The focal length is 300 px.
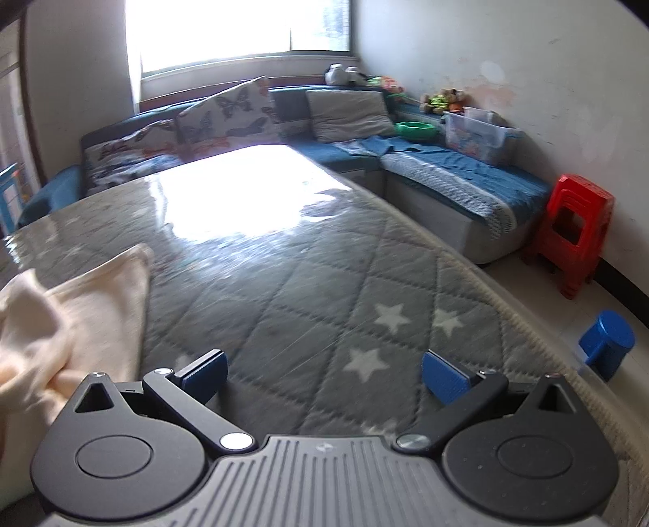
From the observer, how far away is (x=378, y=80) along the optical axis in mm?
2089

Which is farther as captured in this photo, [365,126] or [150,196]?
[365,126]

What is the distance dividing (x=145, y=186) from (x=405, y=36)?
2.52 metres

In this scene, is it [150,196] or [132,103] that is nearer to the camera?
[150,196]

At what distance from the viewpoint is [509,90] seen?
51.49 inches

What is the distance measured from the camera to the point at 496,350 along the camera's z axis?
0.15 metres

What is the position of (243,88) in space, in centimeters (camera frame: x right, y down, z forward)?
(-51.7, -119.0, 153.8)

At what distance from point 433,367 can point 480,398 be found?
0.05m

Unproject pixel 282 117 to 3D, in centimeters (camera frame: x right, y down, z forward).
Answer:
(-29.9, -109.3, 178.6)

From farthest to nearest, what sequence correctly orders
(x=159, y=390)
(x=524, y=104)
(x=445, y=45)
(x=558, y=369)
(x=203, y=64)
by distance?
(x=203, y=64) → (x=445, y=45) → (x=524, y=104) → (x=558, y=369) → (x=159, y=390)

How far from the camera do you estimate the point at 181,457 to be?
4.6 centimetres

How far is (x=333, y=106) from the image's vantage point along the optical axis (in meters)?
1.83

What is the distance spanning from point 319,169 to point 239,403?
0.33m

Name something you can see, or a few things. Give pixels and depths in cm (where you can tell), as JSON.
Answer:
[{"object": "blue stool", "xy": [607, 345]}, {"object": "grey quilted star-pattern table cover", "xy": [325, 276], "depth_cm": 20.9}]

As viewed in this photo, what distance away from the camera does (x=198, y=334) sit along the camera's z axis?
0.546 ft

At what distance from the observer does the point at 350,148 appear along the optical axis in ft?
5.31

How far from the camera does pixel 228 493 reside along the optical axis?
39 mm

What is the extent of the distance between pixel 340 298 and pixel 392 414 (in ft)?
0.28
